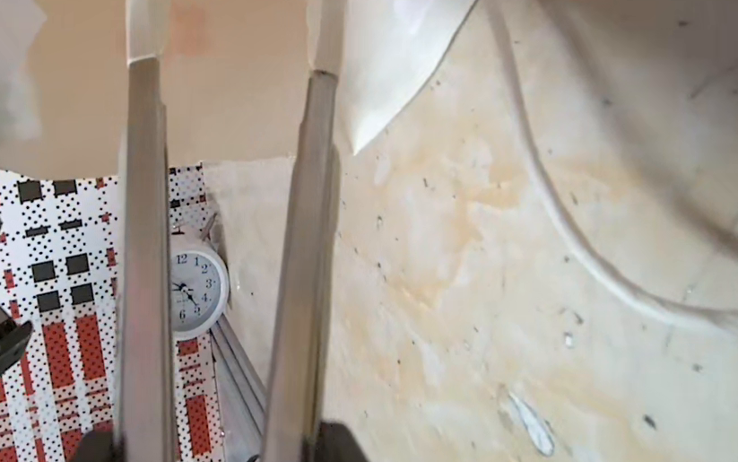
The picture puts the surface at (650, 269) at a depth of 14.4 centimetres.
Between the surface at (658, 38) and the surface at (518, 250), the lens is nearest to the surface at (658, 38).
Relative to the camera, the surface at (736, 300) sits at a depth of 13.0 centimetres.
For the surface at (658, 316) versus the surface at (47, 369), closer to the camera is the surface at (658, 316).
Judging by eye, the surface at (716, 340) is 13.6 centimetres from the camera.
